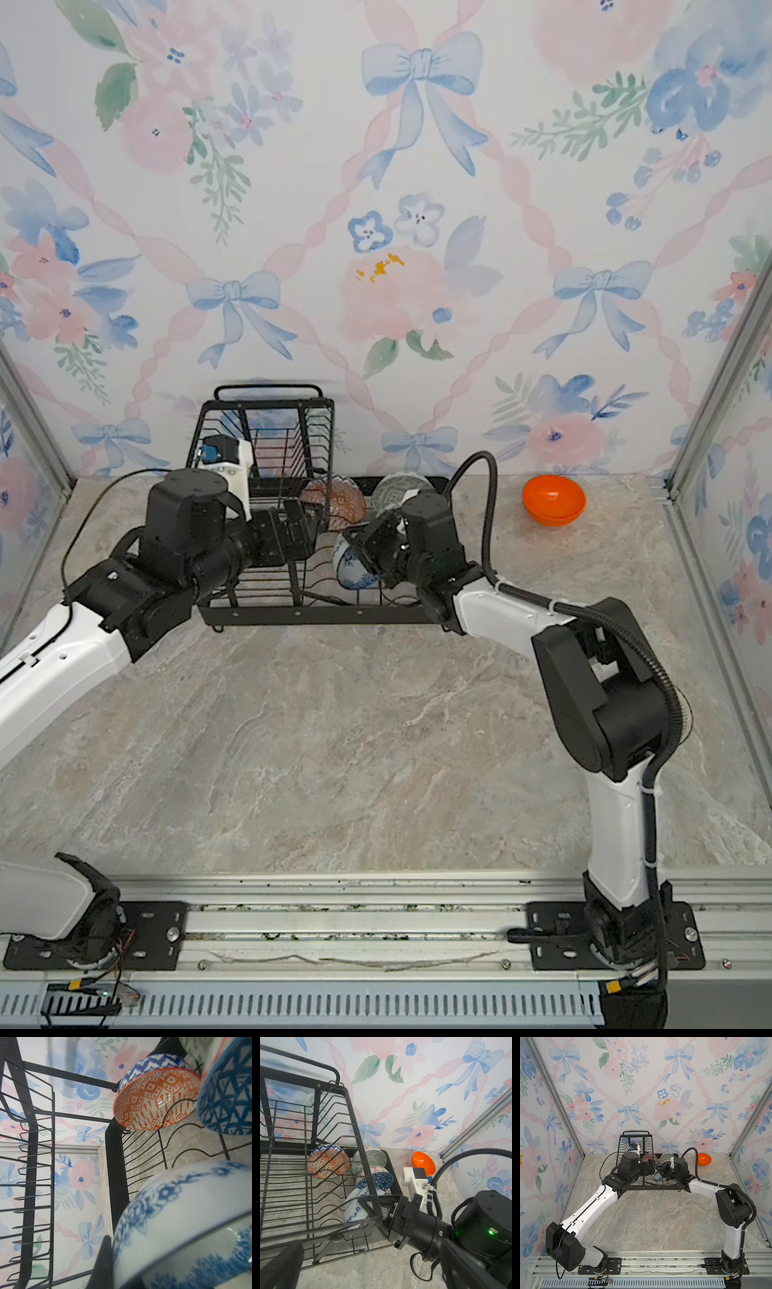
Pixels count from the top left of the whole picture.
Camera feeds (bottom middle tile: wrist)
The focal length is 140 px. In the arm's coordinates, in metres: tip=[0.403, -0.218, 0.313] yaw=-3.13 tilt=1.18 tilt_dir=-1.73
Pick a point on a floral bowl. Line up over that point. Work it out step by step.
Floral bowl: at (355, 1214)
Where the gripper would land: (320, 1277)
Error right in the image ≈ 0.031 m
Error up in the image ≈ 0.083 m
Image right, in the arm's axes = (cos(yaw), sin(yaw)) = (cos(-3.13), sin(-3.13)) = (-1.000, -0.012)
Image up, in the arm's axes = (-sin(yaw), cos(yaw)) = (0.012, -1.000)
Move = error right × image right + error up × image up = 0.031 × (-1.000, -0.012) + 0.083 × (0.012, -1.000) = (-0.030, -0.083) m
Goal = tip + move = (0.403, -0.218) + (-0.030, -0.083) = (0.373, -0.301) m
Length of the move = √((-0.030)² + (-0.083)²) = 0.088 m
Lined up before the move (within 0.02 m)? 0.088 ≥ 0.02, so no
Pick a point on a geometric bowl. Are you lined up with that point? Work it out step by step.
Geometric bowl: at (378, 1180)
Where the gripper would land: (320, 1277)
Error right in the image ≈ 0.105 m
Error up in the image ≈ 0.198 m
Image right, in the arm's axes = (cos(yaw), sin(yaw)) = (cos(-3.13), sin(-3.13)) = (-1.000, -0.012)
Image up, in the arm's axes = (-sin(yaw), cos(yaw)) = (0.012, -1.000)
Move = error right × image right + error up × image up = 0.105 × (-1.000, -0.012) + 0.198 × (0.012, -1.000) = (-0.103, -0.199) m
Goal = tip + move = (0.403, -0.218) + (-0.103, -0.199) = (0.300, -0.417) m
Length of the move = √((-0.103)² + (-0.199)²) = 0.224 m
Lined up (within 0.02 m)? 0.224 ≥ 0.02, so no
